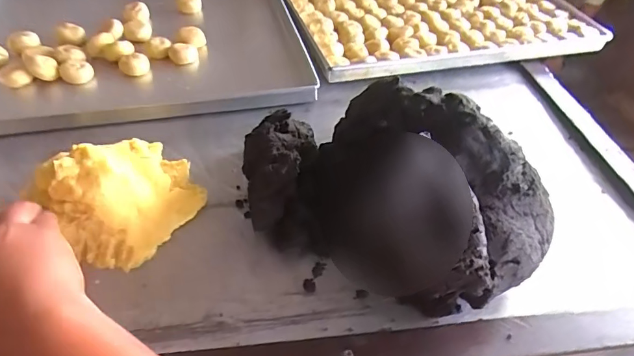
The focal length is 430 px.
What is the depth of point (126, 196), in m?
0.370
